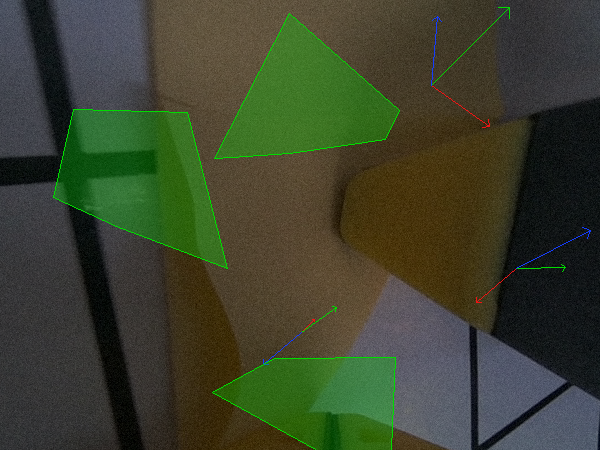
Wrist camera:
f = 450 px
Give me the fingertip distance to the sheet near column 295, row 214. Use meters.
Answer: 0.047 m
